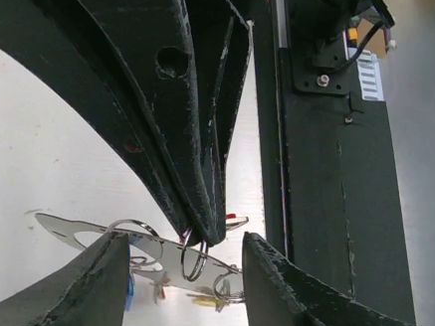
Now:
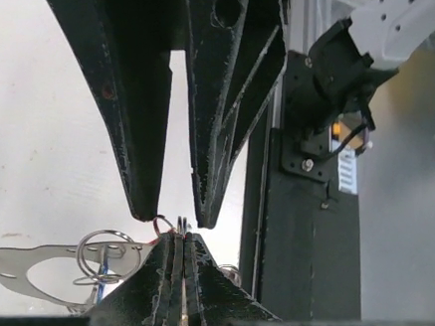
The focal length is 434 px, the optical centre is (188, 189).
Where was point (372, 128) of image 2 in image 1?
[391, 24]
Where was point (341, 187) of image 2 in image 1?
[365, 96]
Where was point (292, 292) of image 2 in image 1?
[324, 217]
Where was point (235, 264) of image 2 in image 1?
[259, 199]
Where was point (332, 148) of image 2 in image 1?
[349, 56]
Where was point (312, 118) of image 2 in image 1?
[321, 29]
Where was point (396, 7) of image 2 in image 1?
out of view
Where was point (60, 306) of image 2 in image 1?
hidden
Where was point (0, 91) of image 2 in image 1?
out of view
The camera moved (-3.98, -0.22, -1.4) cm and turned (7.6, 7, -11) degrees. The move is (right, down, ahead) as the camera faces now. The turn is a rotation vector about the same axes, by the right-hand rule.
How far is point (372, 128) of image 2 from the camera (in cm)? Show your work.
Match in image 1: (391, 24)
Lens distortion: small
Without the rotation = (391, 24) rotated by (-7.6, -7, 11) degrees = (344, 126)
Shift in x = 344 − 372 = -28 px
Pixels from centre = 344 − 188 = 156 px
Depth = (focal length × move right − pixels from centre × move ahead) ÷ shift = (434 × (-3.98) − 156 × (-1.4)) ÷ (-28) = (-1727.32 − (-218.4)) ÷ (-28) = -1508.92 ÷ (-28) = 53.9 cm
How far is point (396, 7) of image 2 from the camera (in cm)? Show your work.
Match in image 1: out of view, so can't triangulate
Depth ≈ 40.7 cm
